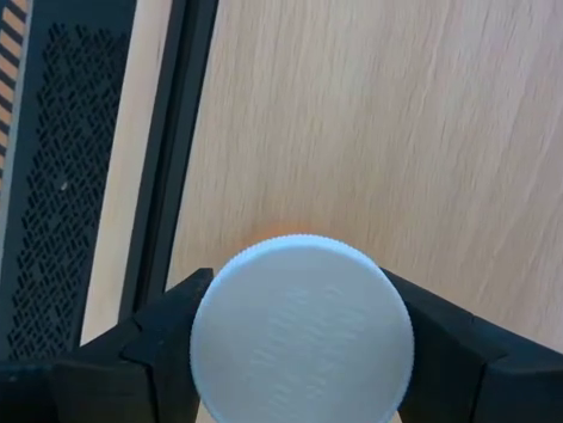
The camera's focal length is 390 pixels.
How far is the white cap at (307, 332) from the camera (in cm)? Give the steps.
Actual size ≈ 4.2 cm
Opposite edges: (192, 332), (412, 332)
Apparent size = 412 - 192 = 220 px
Depth = focal length · actual size / apparent size = 390 · 4.2 / 220 = 7.4 cm
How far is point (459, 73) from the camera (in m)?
0.132
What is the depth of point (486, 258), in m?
0.135
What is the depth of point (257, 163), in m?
0.141
